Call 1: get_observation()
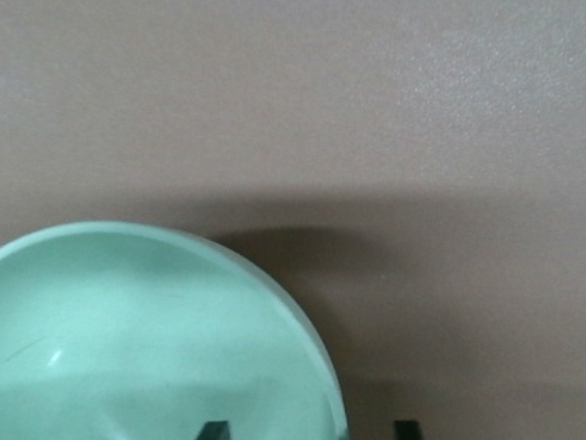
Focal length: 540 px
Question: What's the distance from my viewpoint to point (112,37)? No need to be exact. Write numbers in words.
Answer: two hundred four millimetres

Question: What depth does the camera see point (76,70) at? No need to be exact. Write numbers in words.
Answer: two hundred eight millimetres

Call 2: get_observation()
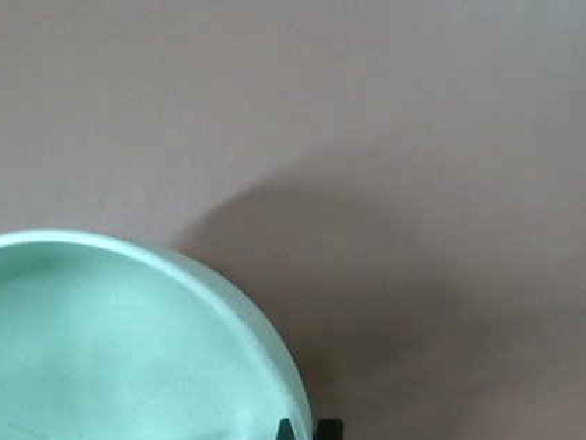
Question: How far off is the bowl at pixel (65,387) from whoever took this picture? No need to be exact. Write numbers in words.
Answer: one hundred ninety-five millimetres

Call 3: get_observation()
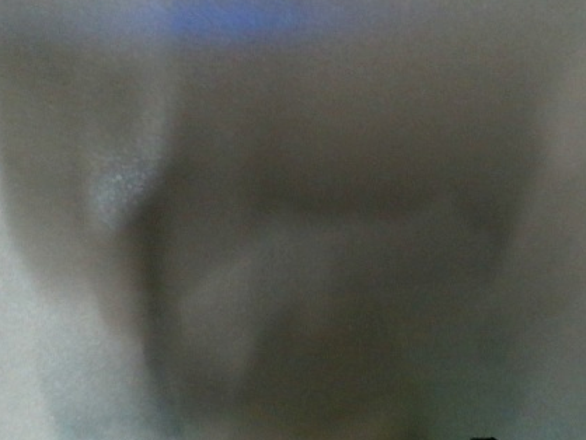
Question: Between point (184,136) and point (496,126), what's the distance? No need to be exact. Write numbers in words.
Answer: seventy-two millimetres

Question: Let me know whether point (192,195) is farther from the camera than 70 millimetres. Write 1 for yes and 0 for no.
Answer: 1

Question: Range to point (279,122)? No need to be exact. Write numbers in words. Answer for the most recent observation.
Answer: one hundred twenty-two millimetres

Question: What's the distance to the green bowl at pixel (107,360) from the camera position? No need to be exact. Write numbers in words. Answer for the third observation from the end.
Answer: two hundred sixteen millimetres

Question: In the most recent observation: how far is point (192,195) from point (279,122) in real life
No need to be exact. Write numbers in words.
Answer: twenty-seven millimetres

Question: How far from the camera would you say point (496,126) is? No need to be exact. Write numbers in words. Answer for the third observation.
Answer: one hundred twenty-five millimetres

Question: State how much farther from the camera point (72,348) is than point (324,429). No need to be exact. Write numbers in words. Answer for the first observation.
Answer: thirty-one millimetres

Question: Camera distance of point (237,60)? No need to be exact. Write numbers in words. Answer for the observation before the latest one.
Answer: two hundred ten millimetres

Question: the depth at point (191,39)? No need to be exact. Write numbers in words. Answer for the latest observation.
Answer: one hundred thirteen millimetres

